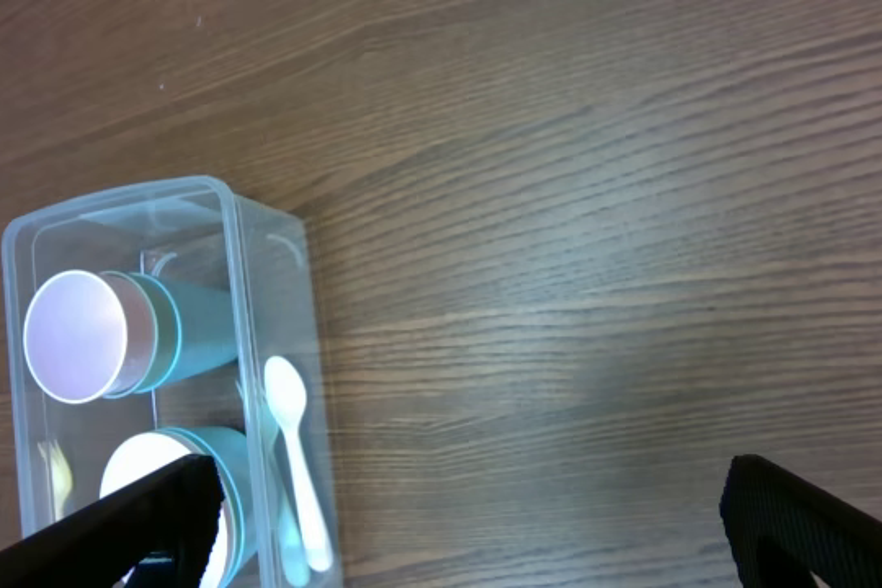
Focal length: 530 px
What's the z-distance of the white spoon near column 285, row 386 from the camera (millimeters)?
Close to 379 mm.

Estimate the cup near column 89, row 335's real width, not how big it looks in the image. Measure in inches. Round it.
The cup near column 89, row 335: about 3 in.

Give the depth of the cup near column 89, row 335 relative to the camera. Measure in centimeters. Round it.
I'd estimate 30 cm.

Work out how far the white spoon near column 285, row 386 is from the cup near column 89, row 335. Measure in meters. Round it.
0.12 m

